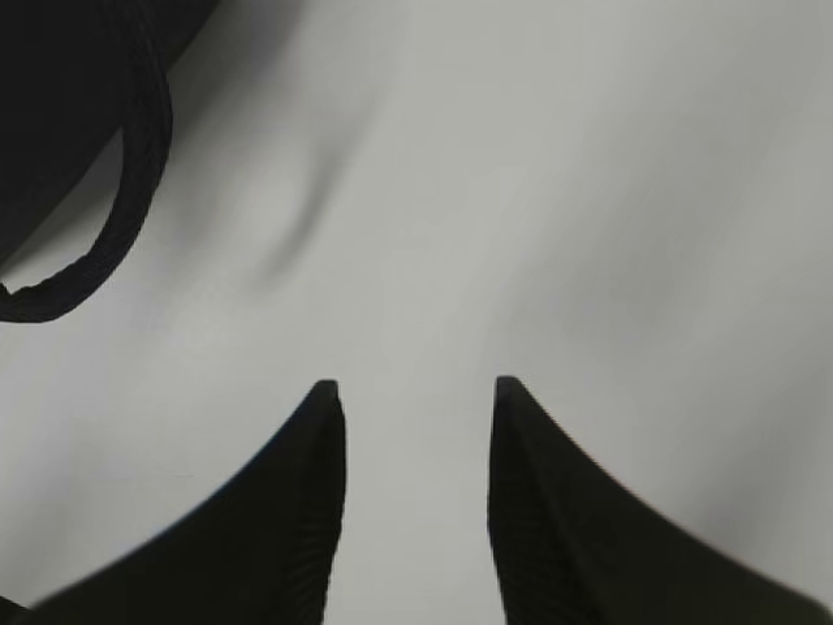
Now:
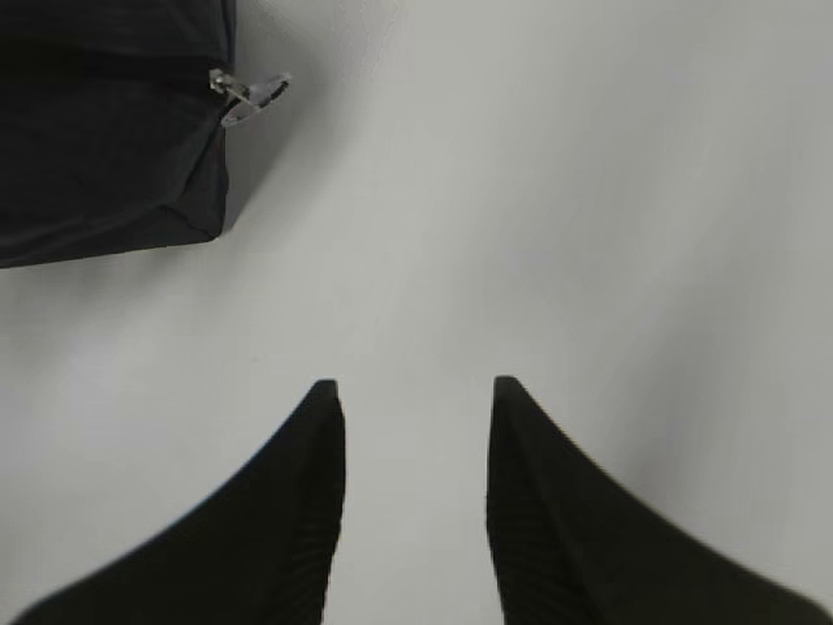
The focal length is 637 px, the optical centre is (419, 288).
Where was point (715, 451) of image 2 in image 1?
[792, 530]
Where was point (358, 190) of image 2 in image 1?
[462, 215]
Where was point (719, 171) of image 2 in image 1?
out of view
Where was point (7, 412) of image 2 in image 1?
[103, 382]
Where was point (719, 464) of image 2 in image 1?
[794, 544]
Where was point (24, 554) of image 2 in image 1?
[96, 520]
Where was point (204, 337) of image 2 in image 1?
[295, 338]
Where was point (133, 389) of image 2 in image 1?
[221, 378]
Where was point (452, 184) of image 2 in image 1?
[555, 220]
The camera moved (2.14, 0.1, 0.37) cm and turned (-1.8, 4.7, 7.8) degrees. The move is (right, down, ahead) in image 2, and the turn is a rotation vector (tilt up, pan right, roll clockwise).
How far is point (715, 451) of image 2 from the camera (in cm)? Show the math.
Match in image 1: (792, 530)
Lens distortion: small
Corrected for the turn = (792, 530) rotated by (1.8, -4.7, -7.8) degrees = (748, 451)
Parallax in x = 748 − 715 = 33 px
Pixels from centre = 748 − 419 = 329 px
Depth = (focal length × move right − pixels from centre × move ahead) / parallax = (637 × 2.14 − 329 × 0.37) / 33 = (1363.18 − 121.73) / 33 = 1241.45 / 33 = 37.6 cm
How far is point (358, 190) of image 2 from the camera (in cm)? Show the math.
Match in image 1: (462, 215)
Lens distortion: small
Corrected for the turn = (462, 215) rotated by (1.8, -4.7, -7.8) degrees = (398, 193)
Parallax in x = 398 − 358 = 40 px
Pixels from centre = 398 − 419 = -21 px
Depth = (focal length × move right − pixels from centre × move ahead) / parallax = (637 × 2.14 − (-21) × 0.37) / 40 = (1363.18 − (-7.77)) / 40 = 1370.95 / 40 = 34.3 cm
